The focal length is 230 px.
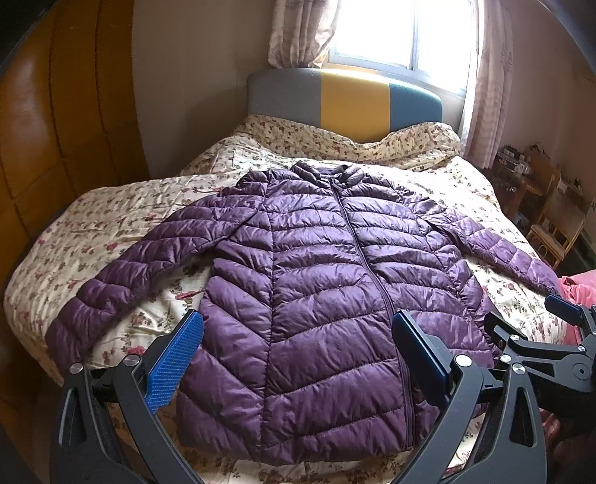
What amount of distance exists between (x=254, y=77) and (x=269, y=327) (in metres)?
1.21

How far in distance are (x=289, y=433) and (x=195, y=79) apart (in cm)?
168.3

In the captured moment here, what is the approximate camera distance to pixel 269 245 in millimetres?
353

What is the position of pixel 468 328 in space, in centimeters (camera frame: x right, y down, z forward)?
(22.4, 10.7, 22.7)

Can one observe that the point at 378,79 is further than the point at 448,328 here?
Yes

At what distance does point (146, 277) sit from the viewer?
0.28m

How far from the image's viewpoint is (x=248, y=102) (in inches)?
39.16

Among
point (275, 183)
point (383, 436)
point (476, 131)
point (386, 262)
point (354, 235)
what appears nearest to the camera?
point (383, 436)

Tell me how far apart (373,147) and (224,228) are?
934 mm

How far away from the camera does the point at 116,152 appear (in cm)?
106.7

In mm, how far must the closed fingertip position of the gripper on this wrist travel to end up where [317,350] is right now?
118

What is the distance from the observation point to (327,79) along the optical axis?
94.3 centimetres

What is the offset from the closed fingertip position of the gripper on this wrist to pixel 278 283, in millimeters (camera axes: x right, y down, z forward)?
(-25, 12, 163)

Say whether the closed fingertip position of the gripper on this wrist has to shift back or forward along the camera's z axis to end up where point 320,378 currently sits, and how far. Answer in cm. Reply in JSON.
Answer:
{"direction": "forward", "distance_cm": 6.9}

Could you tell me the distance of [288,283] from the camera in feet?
0.96

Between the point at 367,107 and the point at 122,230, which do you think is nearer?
the point at 122,230

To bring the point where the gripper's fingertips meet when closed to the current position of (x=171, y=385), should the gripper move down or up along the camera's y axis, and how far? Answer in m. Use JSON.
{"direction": "down", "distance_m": 0.024}

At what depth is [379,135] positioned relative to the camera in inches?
41.96

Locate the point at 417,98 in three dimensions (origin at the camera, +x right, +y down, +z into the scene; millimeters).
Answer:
(685, -858, 978)

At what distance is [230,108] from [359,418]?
1572 millimetres

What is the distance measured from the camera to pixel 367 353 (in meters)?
0.22

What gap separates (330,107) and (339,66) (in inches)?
17.07

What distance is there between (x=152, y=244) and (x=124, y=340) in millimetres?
174

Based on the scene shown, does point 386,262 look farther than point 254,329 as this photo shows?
Yes

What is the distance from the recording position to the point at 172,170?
4.848 feet

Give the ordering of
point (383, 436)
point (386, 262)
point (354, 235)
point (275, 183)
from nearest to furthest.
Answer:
1. point (383, 436)
2. point (386, 262)
3. point (354, 235)
4. point (275, 183)

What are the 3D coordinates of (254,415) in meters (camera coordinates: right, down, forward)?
(-0.042, 0.161, 0.174)
